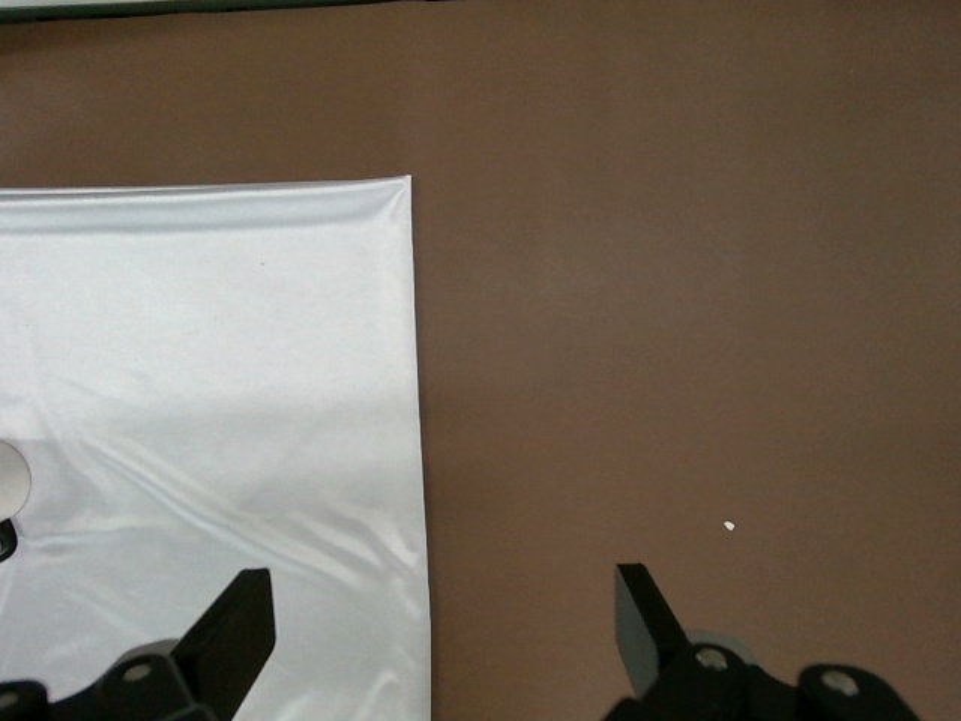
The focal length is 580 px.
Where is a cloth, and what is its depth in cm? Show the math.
Pixel: (209, 347)
Endpoints: (18, 449), (421, 449)
Size in the image = 421 − 18 = 403 px
Actual size ≈ 40.7 cm
Distance from the camera = focal length × actual size ÷ size in the image = 580 × 40.7 ÷ 403 = 58.6 cm
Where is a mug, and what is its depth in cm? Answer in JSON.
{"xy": [11, 478], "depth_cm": 57.0}
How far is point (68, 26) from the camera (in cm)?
55.7
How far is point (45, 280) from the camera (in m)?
0.570
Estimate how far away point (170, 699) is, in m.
0.095
